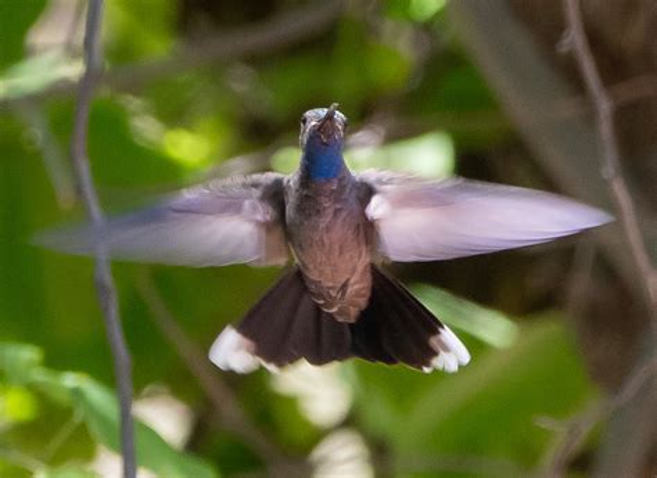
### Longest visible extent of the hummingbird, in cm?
About 17.5 cm

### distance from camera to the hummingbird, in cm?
About 62.1 cm

